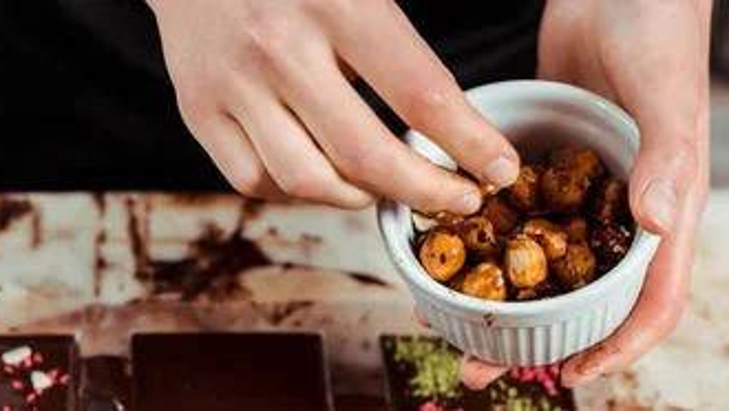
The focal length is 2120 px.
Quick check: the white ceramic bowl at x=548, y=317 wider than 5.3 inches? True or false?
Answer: false
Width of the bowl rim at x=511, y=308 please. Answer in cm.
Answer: 9.0 centimeters
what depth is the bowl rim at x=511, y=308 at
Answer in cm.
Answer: 69.8 centimeters
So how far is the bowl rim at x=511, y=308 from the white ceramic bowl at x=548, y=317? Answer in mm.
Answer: 16 millimeters
